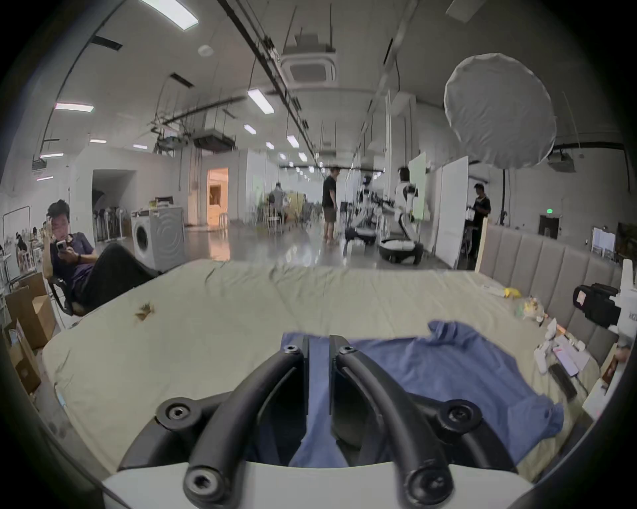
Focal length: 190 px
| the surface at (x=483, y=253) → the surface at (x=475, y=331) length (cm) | 88 |
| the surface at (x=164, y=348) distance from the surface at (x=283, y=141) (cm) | 829 |
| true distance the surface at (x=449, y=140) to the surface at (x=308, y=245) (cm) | 705 |
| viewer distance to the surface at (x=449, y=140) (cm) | 539 |
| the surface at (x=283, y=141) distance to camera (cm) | 687 |
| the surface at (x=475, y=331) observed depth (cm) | 44 |
